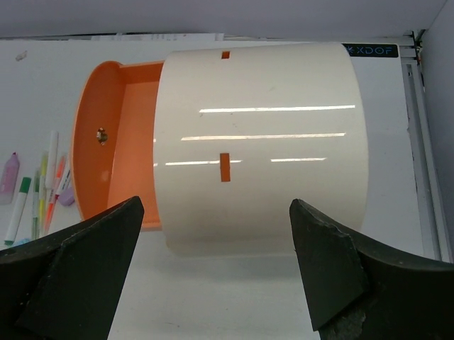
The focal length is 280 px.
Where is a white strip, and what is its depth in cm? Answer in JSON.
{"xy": [338, 106], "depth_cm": 21.1}
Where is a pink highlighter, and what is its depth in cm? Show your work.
Position in the image: (11, 166)
Endpoints: (3, 204), (13, 153)
Size in the image = √((13 − 3)² + (204 − 153)²) = 52 px
True size ≈ 10.2 cm
Depth = focal length × true size ÷ size in the image = 280 × 10.2 ÷ 52 = 54.9 cm
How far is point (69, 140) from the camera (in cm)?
54.1
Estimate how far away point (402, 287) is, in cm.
5.6
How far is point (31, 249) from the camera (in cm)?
7.8
